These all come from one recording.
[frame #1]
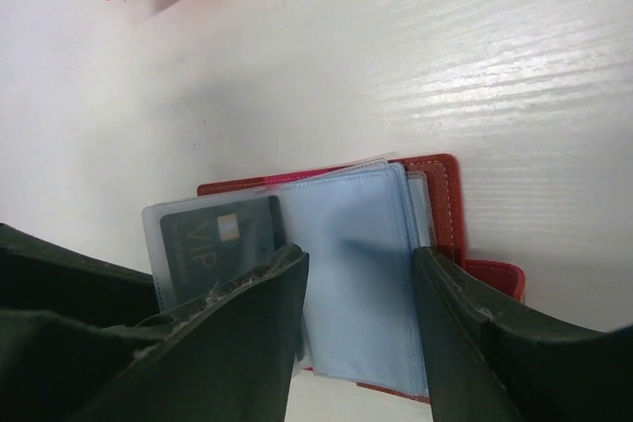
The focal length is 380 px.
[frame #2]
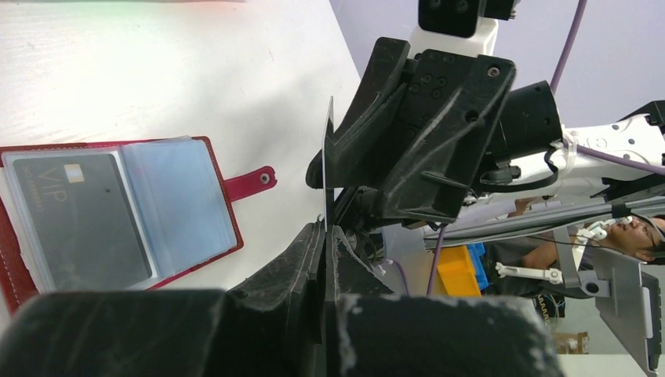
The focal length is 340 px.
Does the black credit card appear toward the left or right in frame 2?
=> left
